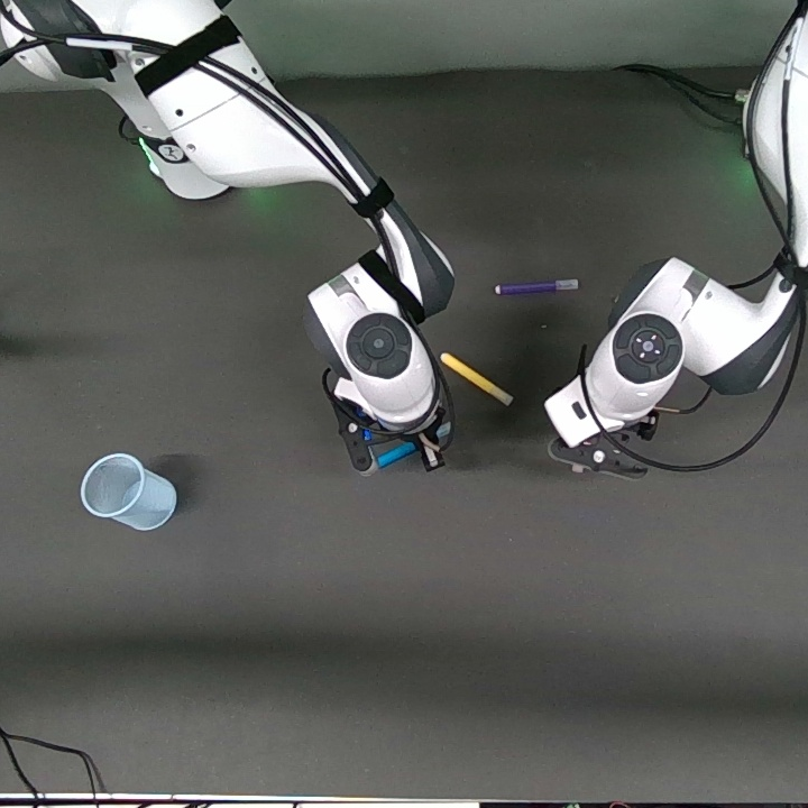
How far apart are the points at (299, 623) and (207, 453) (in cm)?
29.3
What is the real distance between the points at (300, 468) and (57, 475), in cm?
36.7
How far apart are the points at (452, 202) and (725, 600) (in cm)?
75.7
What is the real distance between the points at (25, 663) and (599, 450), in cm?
83.7
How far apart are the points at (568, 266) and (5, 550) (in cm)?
95.0
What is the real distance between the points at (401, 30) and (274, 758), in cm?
115.9
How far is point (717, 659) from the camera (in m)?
0.974
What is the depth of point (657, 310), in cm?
72.3
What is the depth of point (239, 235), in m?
1.237
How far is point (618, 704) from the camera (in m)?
0.964
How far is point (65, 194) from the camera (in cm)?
128.9
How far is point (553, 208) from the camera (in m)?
1.221
